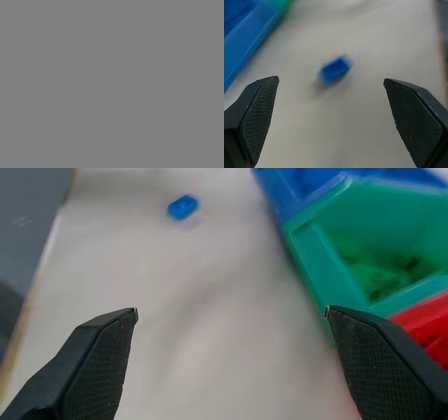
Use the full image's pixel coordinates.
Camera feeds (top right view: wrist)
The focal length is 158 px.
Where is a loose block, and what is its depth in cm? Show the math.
Position in the image: (335, 68)
Opposite edges: (320, 80), (350, 60)
Span in pixels = √((350 - 320)² + (80 - 60)²) = 36 px
True span ≈ 3.9 cm
Distance = focal length · true span / span in pixels = 158 · 3.9 / 36 = 17.1 cm
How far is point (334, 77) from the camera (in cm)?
16.0
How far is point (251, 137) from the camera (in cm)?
6.3
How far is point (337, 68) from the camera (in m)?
0.164
